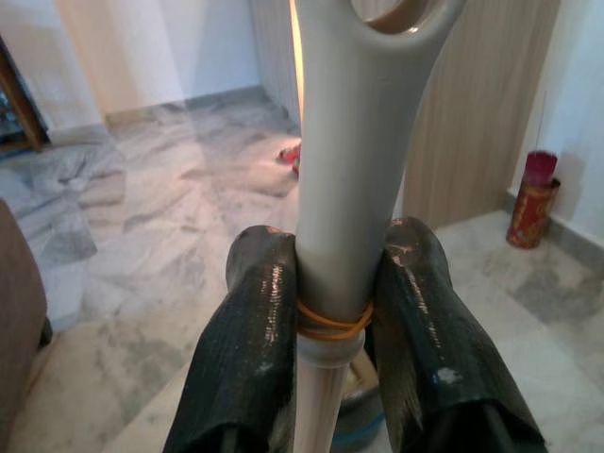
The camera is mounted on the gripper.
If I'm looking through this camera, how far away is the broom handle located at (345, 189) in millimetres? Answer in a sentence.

It's about 73 millimetres away.

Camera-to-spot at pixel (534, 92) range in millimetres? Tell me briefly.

Roughly 1173 millimetres from the viewpoint.

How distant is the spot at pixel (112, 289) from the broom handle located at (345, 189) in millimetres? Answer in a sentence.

I get 1361 millimetres.

